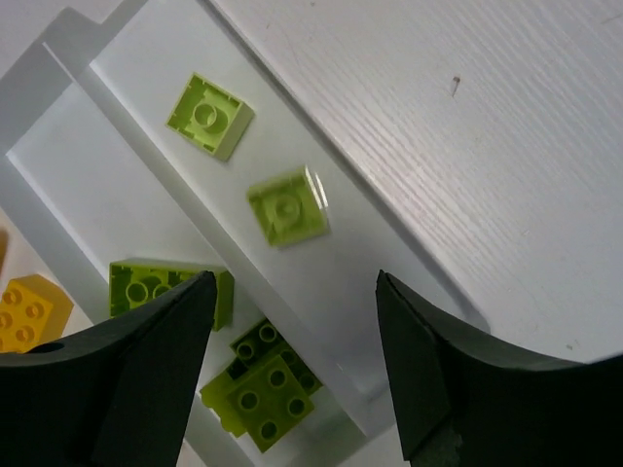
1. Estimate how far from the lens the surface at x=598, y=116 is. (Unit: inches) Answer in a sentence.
Measured from the camera, the surface at x=598, y=116 is 7.5 in away.
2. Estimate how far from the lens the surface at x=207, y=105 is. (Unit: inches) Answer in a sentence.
Measured from the camera, the surface at x=207, y=105 is 7.8 in away.
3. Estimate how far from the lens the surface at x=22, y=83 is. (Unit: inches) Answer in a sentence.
Measured from the camera, the surface at x=22, y=83 is 8.2 in away.
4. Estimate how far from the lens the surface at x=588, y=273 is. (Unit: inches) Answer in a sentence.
Measured from the camera, the surface at x=588, y=273 is 7.7 in away.
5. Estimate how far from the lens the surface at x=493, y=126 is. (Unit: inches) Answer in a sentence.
Measured from the camera, the surface at x=493, y=126 is 7.8 in away.
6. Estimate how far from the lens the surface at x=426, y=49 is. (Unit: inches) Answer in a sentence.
Measured from the camera, the surface at x=426, y=49 is 7.9 in away.
